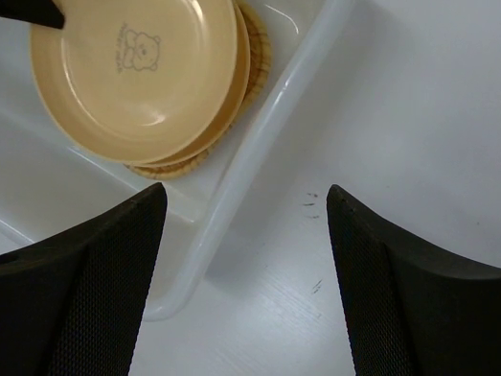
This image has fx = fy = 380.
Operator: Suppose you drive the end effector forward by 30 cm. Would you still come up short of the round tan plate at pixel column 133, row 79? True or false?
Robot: False.
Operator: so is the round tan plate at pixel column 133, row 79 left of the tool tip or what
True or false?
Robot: True.
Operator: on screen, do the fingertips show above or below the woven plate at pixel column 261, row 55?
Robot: Below.
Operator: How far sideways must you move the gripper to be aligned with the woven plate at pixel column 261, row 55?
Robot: Right 0.6 cm.
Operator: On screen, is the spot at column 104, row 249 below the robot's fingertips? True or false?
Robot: True.
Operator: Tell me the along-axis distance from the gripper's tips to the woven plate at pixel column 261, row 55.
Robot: 19.2 cm.
